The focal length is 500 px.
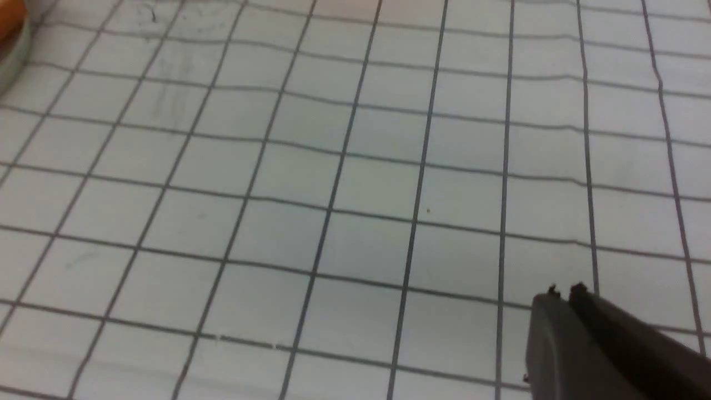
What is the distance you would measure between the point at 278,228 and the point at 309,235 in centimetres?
1.8

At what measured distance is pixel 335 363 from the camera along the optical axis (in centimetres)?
23.9

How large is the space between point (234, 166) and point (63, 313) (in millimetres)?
116

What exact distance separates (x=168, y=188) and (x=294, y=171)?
2.84 inches

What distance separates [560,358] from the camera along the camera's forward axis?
83mm

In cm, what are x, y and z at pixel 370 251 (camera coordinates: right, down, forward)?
(0.3, 2.3, 26.8)

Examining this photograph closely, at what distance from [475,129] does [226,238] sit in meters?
0.161

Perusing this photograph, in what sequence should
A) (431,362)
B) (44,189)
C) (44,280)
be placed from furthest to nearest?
1. (44,189)
2. (44,280)
3. (431,362)

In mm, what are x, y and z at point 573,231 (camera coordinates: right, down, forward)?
(112, 12, 273)

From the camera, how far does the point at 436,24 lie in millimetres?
360

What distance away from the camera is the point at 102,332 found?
24.7 cm

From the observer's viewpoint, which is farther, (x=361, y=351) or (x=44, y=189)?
(x=44, y=189)

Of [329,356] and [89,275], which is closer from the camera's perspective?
[329,356]

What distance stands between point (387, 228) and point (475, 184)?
0.058m

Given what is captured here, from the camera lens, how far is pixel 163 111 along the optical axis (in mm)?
320

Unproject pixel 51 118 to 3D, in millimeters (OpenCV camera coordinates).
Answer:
(-198, -57, 319)

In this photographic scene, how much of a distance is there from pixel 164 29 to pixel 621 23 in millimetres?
323

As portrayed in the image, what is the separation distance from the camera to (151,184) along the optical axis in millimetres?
292

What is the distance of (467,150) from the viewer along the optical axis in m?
0.302

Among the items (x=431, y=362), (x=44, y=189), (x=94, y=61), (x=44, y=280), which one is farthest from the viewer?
(x=94, y=61)

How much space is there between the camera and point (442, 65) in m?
0.338

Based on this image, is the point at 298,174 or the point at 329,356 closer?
the point at 329,356

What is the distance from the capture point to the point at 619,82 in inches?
12.88
